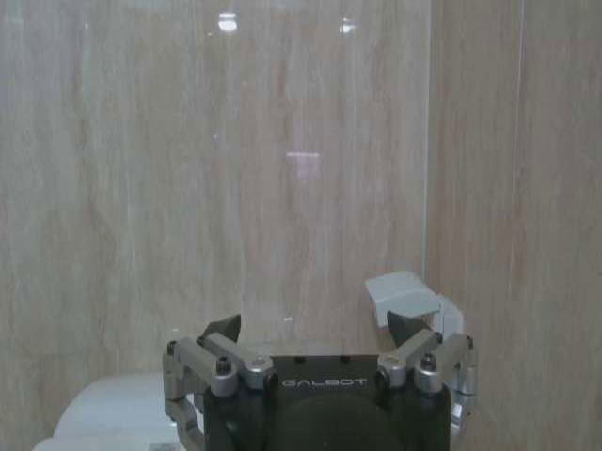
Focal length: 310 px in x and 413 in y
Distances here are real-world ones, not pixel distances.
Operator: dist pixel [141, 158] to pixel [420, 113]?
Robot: I'd say 54.1 centimeters.
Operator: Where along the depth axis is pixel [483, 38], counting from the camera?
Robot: Roughly 43.8 centimeters.
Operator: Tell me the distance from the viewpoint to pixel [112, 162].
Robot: The camera is 56.8 centimeters from pixel [112, 162].
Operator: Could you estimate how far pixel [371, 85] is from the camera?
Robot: Approximately 57.9 centimeters.
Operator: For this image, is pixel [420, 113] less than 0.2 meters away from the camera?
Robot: No.
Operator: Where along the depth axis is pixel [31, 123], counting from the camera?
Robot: 55.3 centimeters, roughly.
